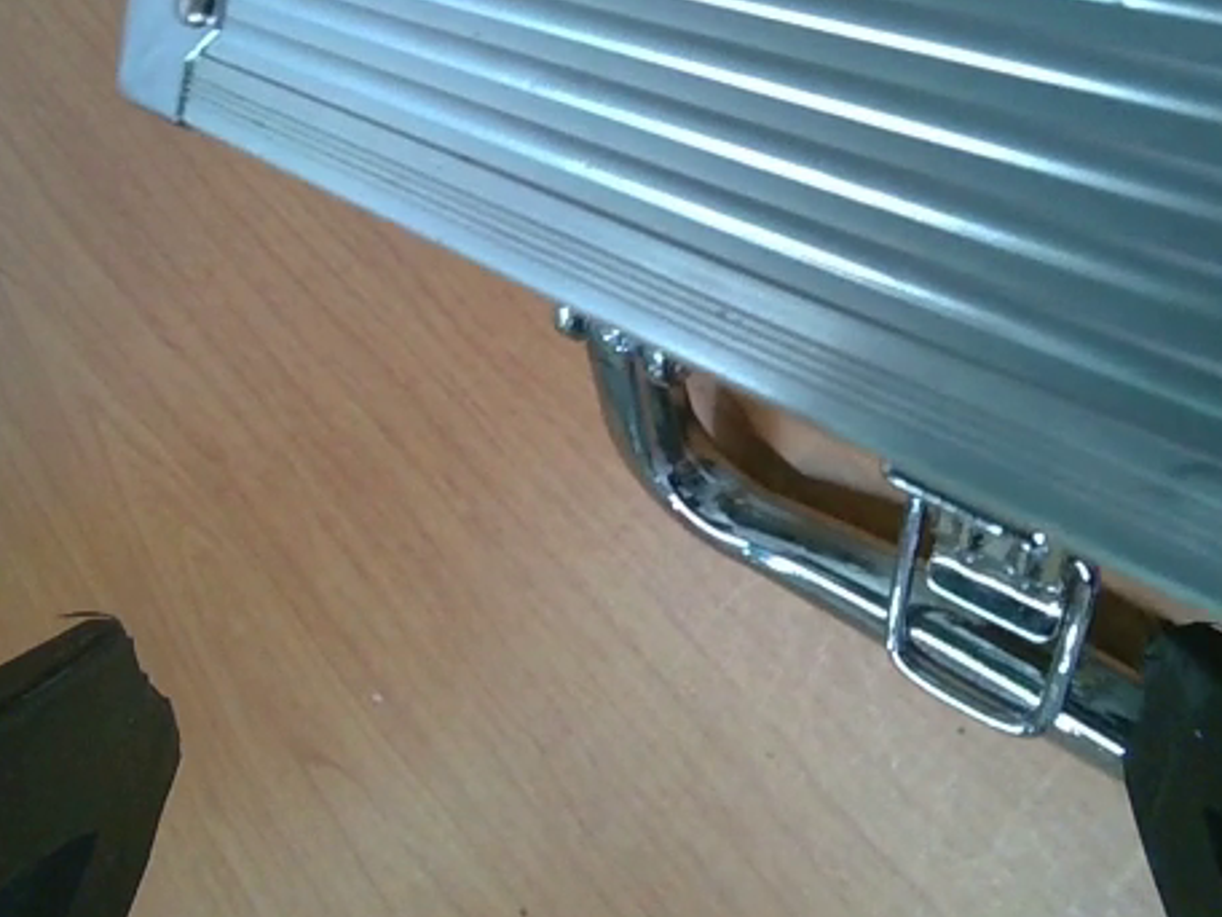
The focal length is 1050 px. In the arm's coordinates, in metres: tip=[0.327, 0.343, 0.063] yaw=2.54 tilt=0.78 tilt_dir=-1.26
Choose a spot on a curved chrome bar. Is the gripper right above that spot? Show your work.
Curved chrome bar: at (751, 492)
Spot straight below the gripper: (846, 589)
Gap right in the image: about -0.015 m
Gap up in the image: about 0.010 m
Image right, in the arm's axes = (cos(yaw), sin(yaw)) = (cos(2.54), sin(2.54)) = (-0.824, 0.566)
Image up, in the arm's axes = (-sin(yaw), cos(yaw)) = (-0.566, -0.824)
Move = gap right * image right + gap up * image up = -0.015 * (-0.824, 0.566) + 0.010 * (-0.566, -0.824) = (0.007, -0.017) m
Goal = tip + move = (0.327, 0.343) + (0.007, -0.017) = (0.334, 0.326) m
Length of the move = sqrt(0.007^2 + (-0.017)^2) = 0.018 m
Lined up (within 0.02 m)? 0.018 < 0.02, so yes
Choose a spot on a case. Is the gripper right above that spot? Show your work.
Case: at (896, 14)
Spot straight below the gripper: (846, 589)
Gap right in the image: about 0.033 m
Gap up in the image: about 0.051 m
Image right, in the arm's axes = (cos(yaw), sin(yaw)) = (cos(2.54), sin(2.54)) = (-0.824, 0.566)
Image up, in the arm's axes = (-sin(yaw), cos(yaw)) = (-0.566, -0.824)
Move = gap right * image right + gap up * image up = 0.033 * (-0.824, 0.566) + 0.051 * (-0.566, -0.824) = (-0.056, -0.023) m
Goal = tip + move = (0.327, 0.343) + (-0.056, -0.023) = (0.271, 0.320) m
Length of the move = sqrt((-0.056)^2 + (-0.023)^2) = 0.061 m
Lined up (within 0.02 m)? 0.061 >= 0.02, so no
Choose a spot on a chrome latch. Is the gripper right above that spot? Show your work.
Chrome latch: at (992, 618)
Spot straight below the gripper: (846, 589)
Gap right in the image: about 0.020 m
Gap up in the image: about 0.001 m
Image right, in the arm's axes = (cos(yaw), sin(yaw)) = (cos(2.54), sin(2.54)) = (-0.824, 0.566)
Image up, in the arm's axes = (-sin(yaw), cos(yaw)) = (-0.566, -0.824)
Move = gap right * image right + gap up * image up = 0.020 * (-0.824, 0.566) + 0.001 * (-0.566, -0.824) = (-0.017, 0.010) m
Goal = tip + move = (0.327, 0.343) + (-0.017, 0.010) = (0.310, 0.353) m
Length of the move = sqrt((-0.017)^2 + 0.010^2) = 0.01972 m
Lined up (within 0.02 m)? 0.01972 < 0.02, so yes
